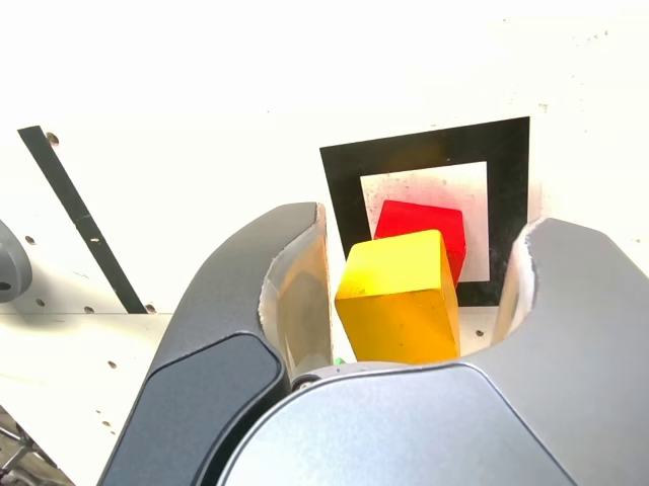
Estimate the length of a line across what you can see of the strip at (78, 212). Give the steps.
Actual span ≈ 15.0 cm
Edge pixels: (28, 128), (139, 313)
Span in the image = √((139 − 28)² + (313 − 128)²) = 216 px
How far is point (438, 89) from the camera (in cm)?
17.6
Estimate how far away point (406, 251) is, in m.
0.16
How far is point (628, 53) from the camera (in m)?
0.15
